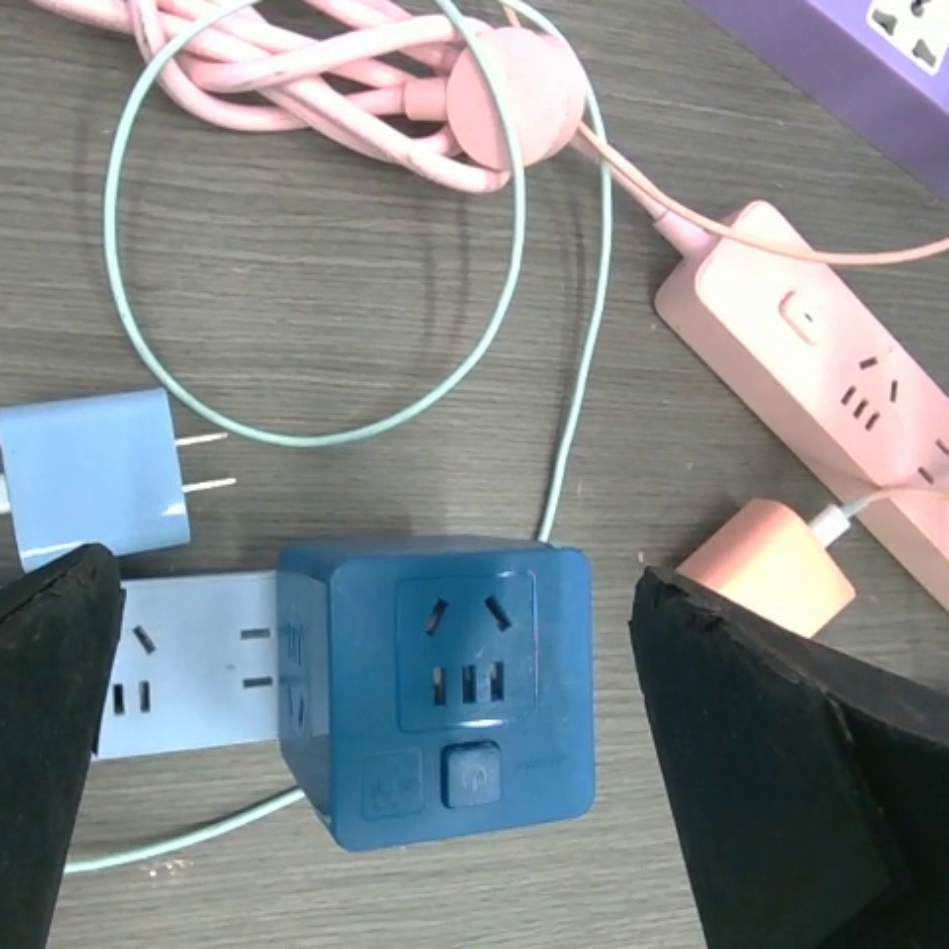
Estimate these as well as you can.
- Would you agree or disagree with calling it a mistake to say the pink power strip @ (x=760, y=307) is right of the gripper from the camera's view?
= disagree
- To shift a zoomed-in viewing window from the dark blue socket cube @ (x=433, y=623) over to the pink power strip @ (x=760, y=307), would the window move left or right?
= right
- Suppose a cable pulls the dark blue socket cube @ (x=433, y=623) and the pink power strip @ (x=760, y=307) toward the lens at the same speed. Does the pink power strip @ (x=760, y=307) arrive first?
= no
